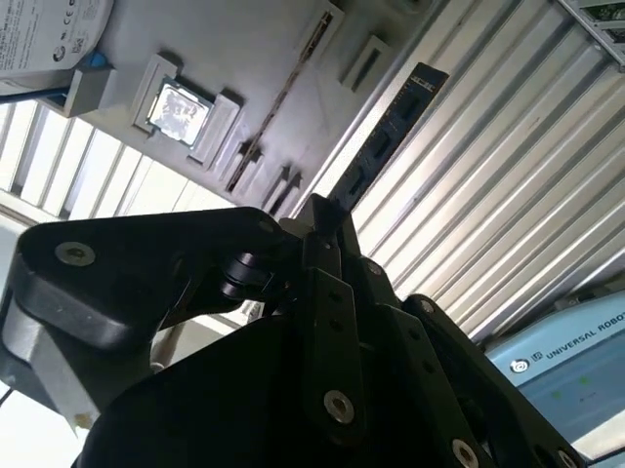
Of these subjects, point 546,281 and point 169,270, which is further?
point 546,281

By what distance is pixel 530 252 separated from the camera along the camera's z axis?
33.5cm

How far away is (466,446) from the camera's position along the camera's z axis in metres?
0.06

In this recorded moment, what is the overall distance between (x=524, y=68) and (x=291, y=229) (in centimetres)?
23.7

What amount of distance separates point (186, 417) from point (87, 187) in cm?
31.1

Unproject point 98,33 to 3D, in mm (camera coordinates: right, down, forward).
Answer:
(-131, -123, 234)

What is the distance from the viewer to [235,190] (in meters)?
0.30

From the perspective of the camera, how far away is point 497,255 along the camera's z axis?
0.34 meters

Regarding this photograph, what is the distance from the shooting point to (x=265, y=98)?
0.27m

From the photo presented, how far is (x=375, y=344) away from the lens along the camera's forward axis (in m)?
0.09

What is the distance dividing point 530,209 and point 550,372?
161 mm

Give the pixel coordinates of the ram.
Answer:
[383,136]

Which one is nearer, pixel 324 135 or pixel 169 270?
pixel 169 270

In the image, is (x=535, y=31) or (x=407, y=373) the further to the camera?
(x=535, y=31)

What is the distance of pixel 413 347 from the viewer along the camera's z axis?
0.08 m

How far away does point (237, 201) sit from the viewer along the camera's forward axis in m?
0.31

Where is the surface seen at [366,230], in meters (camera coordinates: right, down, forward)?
(0.047, -0.002, 0.328)

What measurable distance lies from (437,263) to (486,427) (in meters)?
0.27
